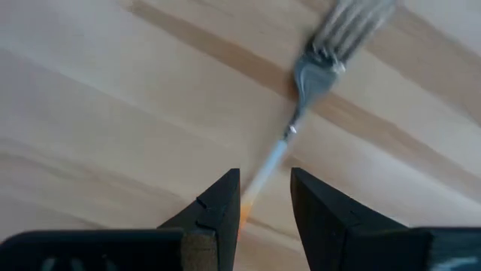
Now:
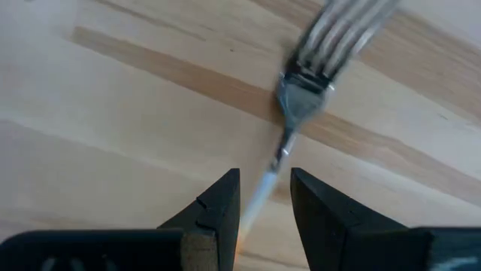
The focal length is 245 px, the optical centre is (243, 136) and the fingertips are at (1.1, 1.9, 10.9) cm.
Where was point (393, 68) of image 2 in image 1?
[395, 59]
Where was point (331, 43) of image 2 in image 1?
[344, 31]
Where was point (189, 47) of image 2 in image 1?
[225, 24]
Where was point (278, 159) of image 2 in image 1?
[289, 133]
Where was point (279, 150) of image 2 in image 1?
[290, 126]
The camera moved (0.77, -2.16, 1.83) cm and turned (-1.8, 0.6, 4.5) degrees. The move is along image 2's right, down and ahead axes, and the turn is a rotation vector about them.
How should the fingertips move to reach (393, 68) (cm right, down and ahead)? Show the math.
In image 1: (395, 59)
Lens distortion: small
Without the rotation = (395, 59) rotated by (1.8, -0.6, -4.5) degrees = (386, 39)
Shift in y = 39 - 68 = -29 px
Pixels from centre = 39 - 136 = -97 px
Depth = (focal length × move down - pixels from centre × move ahead) / shift = (245 × (-2.16) - (-97) × 1.83) / (-29) = (-529.2 - (-177.51)) / (-29) = -351.69 / (-29) = 12.1 cm
Right of the camera = (x - centre x) × depth / focal length = (393 - 243) × 12.1 / 245 = 7.4 cm
Down from the camera = (y - centre y) × depth / focal length = (68 - 136) × 12.1 / 245 = -3.4 cm
From the fingertips = (right, down, depth) - fingertips = (7.4, -3.4, 12.1) - (1.1, 1.9, 10.9) = (6.3, -5.3, 1.2) cm
Would closing now pinch that exact spot? no
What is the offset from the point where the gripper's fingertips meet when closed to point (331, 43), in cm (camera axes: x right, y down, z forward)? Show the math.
In image 1: (344, 31)
Lens distortion: small
Without the rotation = (344, 31) rotated by (1.8, -0.6, -4.5) degrees = (334, 15)
Shift in y = 15 - 43 = -28 px
Pixels from centre = 15 - 136 = -121 px
Depth = (focal length × move down - pixels from centre × move ahead) / shift = (245 × (-2.16) - (-121) × 1.83) / (-28) = (-529.2 - (-221.43)) / (-28) = -307.77 / (-28) = 11.0 cm
Right of the camera = (x - centre x) × depth / focal length = (331 - 243) × 11.0 / 245 = 4.0 cm
Down from the camera = (y - centre y) × depth / focal length = (43 - 136) × 11.0 / 245 = -4.2 cm
From the fingertips = (right, down, depth) - fingertips = (4.0, -4.2, 11.0) - (1.1, 1.9, 10.9) = (2.9, -6.1, 0.1) cm
Would closing now pinch that exact spot? no
